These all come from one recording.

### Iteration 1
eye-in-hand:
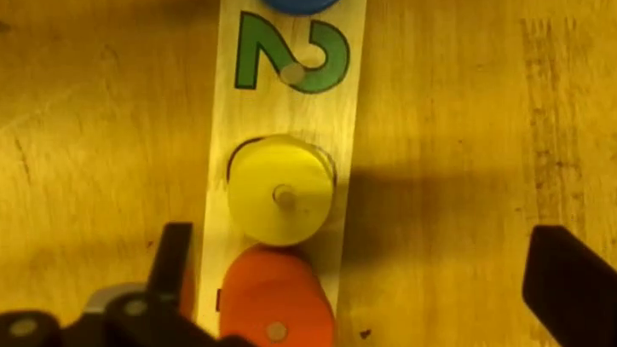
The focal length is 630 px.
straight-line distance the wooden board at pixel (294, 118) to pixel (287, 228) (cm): 5
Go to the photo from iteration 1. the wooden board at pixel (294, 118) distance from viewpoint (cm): 24

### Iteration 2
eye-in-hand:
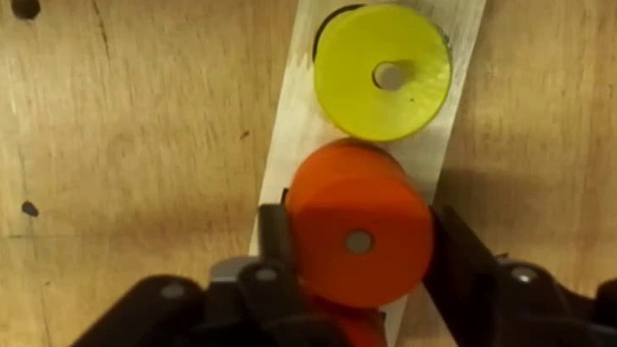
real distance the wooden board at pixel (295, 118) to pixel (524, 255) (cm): 9
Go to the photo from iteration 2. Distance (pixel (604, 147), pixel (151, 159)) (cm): 15
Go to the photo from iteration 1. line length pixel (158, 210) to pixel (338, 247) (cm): 7
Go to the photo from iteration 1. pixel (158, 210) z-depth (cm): 24
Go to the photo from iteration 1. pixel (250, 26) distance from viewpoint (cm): 23
